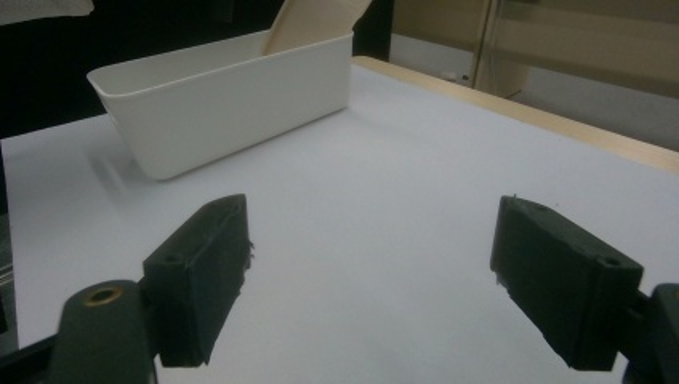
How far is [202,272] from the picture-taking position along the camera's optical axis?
6.8 centimetres

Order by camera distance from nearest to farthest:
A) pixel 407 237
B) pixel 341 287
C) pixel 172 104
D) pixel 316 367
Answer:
pixel 316 367
pixel 341 287
pixel 407 237
pixel 172 104

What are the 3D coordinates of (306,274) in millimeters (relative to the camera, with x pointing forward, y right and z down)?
(250, -23, 59)

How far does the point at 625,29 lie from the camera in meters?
1.206

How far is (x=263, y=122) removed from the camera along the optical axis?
0.380 m

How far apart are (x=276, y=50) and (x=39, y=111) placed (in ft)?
1.963

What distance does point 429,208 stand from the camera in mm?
301

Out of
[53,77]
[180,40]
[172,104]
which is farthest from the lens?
[180,40]

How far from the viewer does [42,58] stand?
67.6 centimetres

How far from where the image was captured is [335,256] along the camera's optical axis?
26.1cm

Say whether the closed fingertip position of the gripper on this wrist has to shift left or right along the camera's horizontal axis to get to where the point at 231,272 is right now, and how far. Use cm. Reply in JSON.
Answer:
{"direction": "left", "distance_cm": 3.4}

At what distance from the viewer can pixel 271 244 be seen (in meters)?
0.274

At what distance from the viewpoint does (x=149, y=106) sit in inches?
11.78

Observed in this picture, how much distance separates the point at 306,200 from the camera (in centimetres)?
31.4

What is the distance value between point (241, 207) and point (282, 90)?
1.019 ft

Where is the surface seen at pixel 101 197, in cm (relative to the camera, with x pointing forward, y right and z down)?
(32.8, -22.5, 0.5)

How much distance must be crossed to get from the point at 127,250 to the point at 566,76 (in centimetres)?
264.6

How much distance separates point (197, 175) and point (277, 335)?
0.203m

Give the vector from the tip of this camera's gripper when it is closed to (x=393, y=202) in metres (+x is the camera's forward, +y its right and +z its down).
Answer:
(0.197, 0.039, 0.003)

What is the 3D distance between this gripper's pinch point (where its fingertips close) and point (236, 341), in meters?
0.148

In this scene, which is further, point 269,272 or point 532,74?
point 532,74

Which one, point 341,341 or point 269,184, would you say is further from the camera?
point 269,184

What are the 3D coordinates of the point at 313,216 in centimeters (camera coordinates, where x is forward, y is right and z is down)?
(29.8, -2.2, 2.1)

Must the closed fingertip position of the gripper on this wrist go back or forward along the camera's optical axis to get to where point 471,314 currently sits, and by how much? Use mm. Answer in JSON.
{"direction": "forward", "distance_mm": 106}

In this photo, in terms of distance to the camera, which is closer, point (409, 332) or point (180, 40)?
point (409, 332)

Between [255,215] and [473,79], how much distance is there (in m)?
1.717

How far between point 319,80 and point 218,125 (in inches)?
5.03
